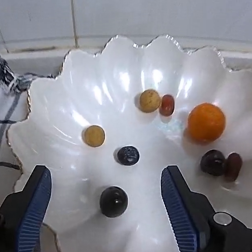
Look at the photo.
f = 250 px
(1) Give me the depth of the dark plum at 114,201. Report lengths in cm.
Solution: roughly 21.2 centimetres
(2) Does a 5.2 centimetres opening suffice to grasp the dark plum at 114,201 across its width?
Solution: yep
